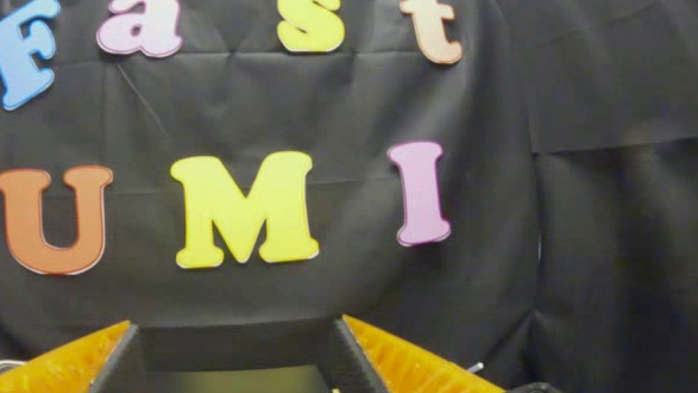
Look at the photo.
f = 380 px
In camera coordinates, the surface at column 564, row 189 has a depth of 1.040 m.
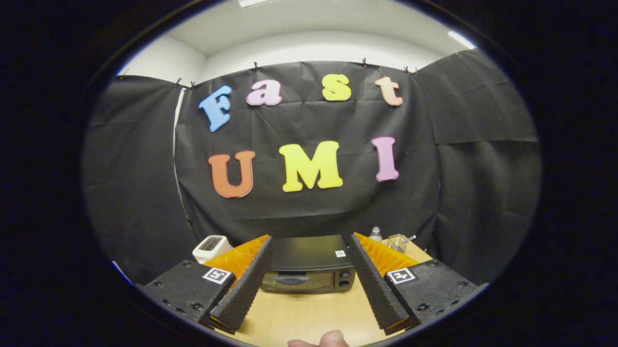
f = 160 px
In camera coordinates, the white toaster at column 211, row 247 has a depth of 0.496 m.
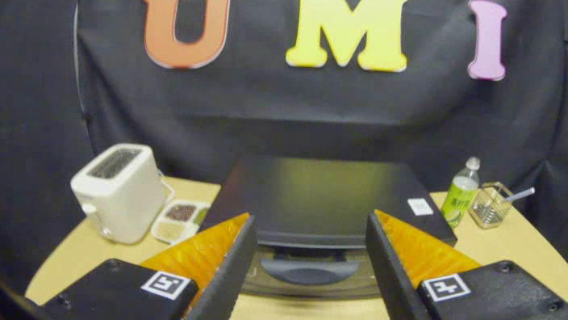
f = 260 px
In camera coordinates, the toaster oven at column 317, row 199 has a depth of 0.357 m.
